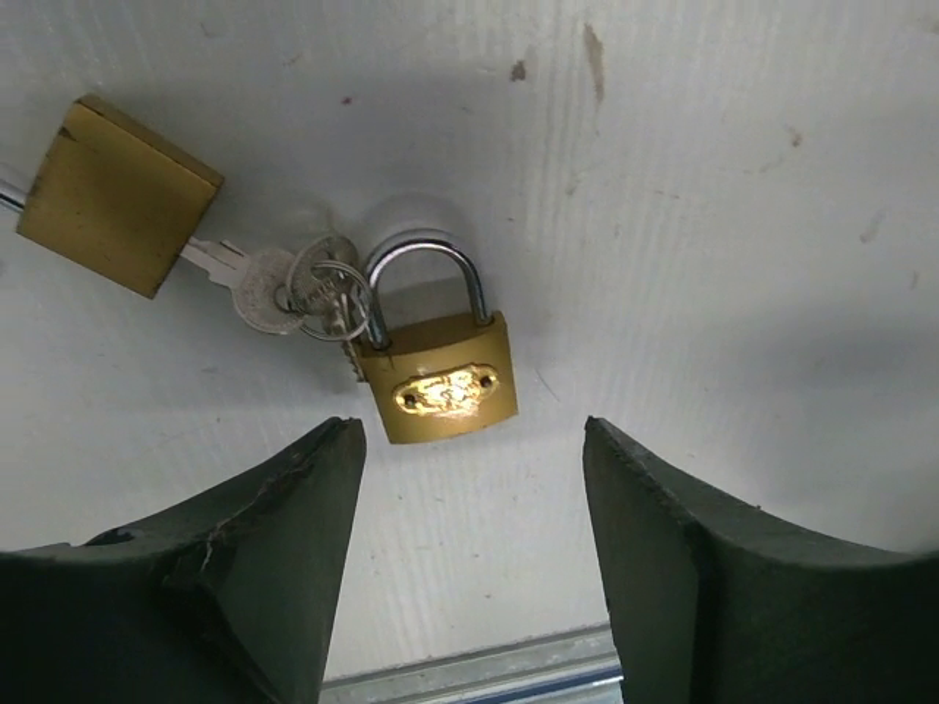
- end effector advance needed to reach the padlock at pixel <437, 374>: 0.6 centimeters.
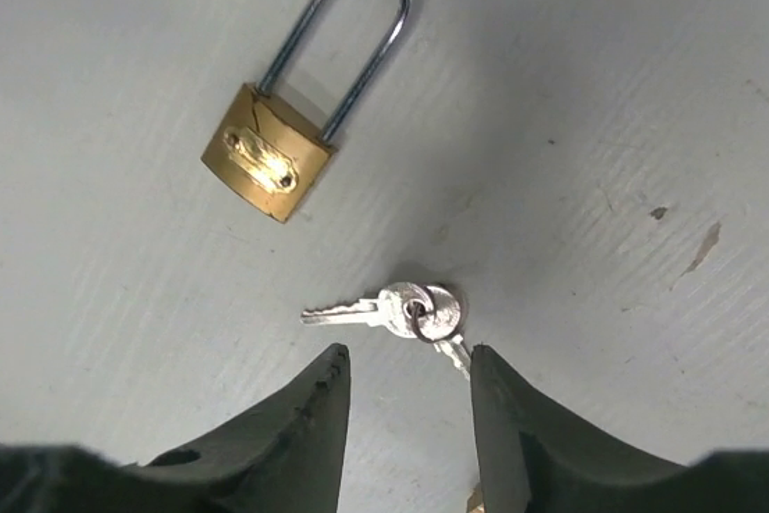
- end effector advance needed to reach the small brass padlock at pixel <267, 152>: 3.9 centimeters.
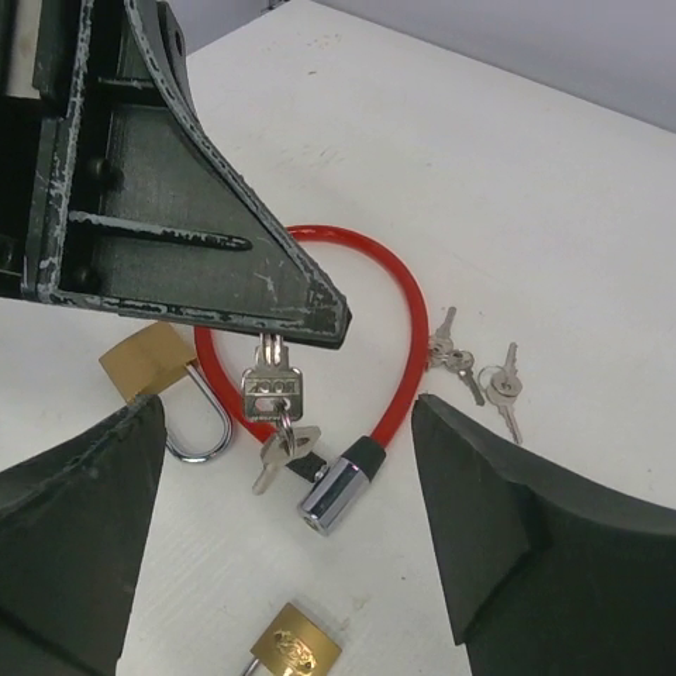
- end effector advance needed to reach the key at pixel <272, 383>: 1.1 centimeters.
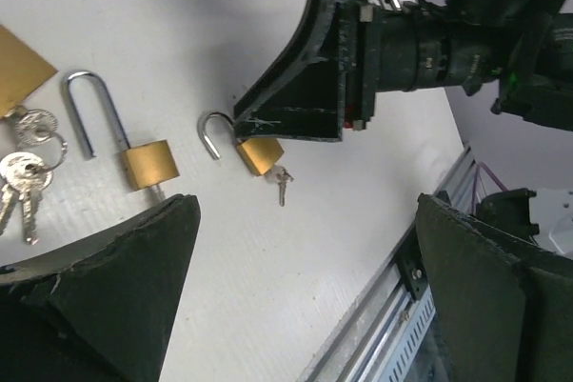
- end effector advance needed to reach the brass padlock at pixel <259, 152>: 11.4 centimeters.
